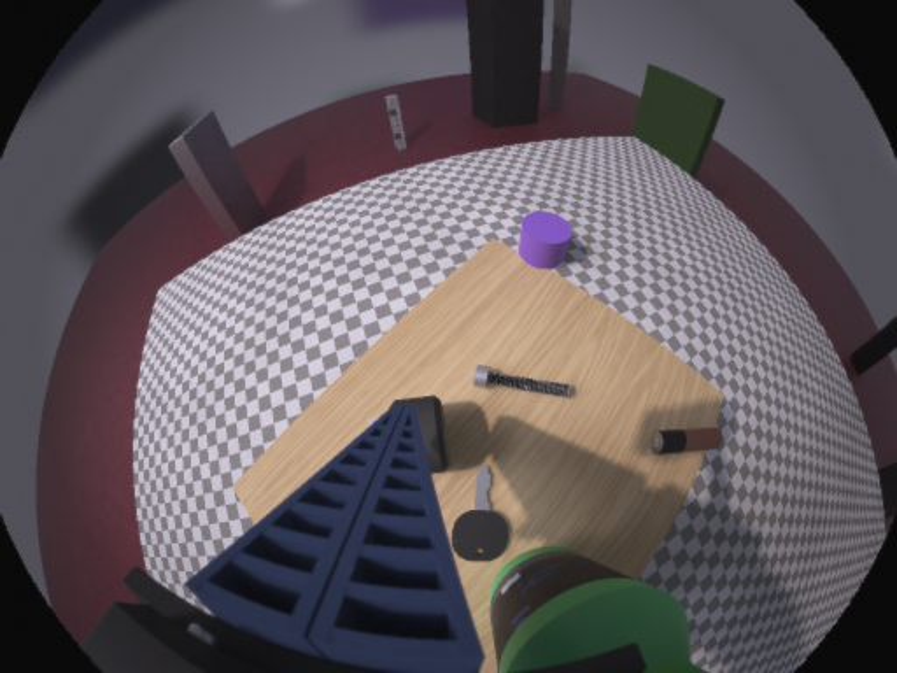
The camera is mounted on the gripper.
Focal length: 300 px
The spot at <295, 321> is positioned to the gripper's left.
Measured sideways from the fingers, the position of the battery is 0.15 metres to the right.
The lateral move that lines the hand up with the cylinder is 0.08 metres to the right.
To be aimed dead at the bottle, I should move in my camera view down.
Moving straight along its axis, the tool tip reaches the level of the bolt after 0.05 metres.
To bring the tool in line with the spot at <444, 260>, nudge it right.
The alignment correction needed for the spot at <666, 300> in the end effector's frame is 0.18 metres to the right and 0.04 metres up.
